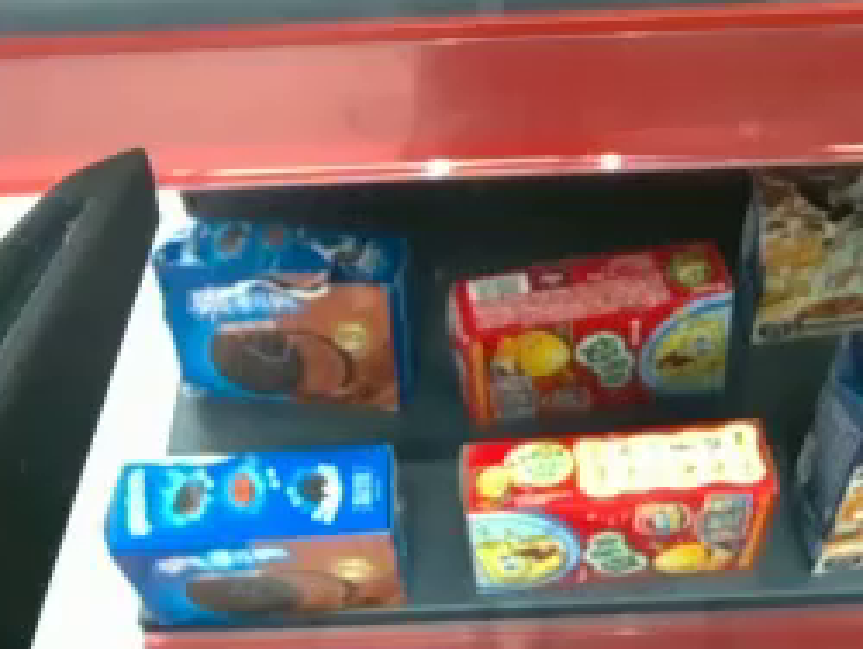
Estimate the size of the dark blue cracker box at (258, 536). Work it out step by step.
Physical span ≈ 13.0 cm
Opposite edges: (112, 549), (397, 524)
Apparent span = √((397 - 112)² + (549 - 524)²) = 286 px
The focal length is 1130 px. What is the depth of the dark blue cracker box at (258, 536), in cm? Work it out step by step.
Distance = focal length · physical span / apparent span = 1130 · 13.0 / 286 = 51.4 cm
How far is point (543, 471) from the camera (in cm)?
52.1
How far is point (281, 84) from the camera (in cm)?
26.7
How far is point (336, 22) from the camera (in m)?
0.265
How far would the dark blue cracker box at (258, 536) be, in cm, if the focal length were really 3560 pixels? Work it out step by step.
Distance = focal length · physical span / apparent span = 3560 · 13.0 / 286 = 161.8 cm
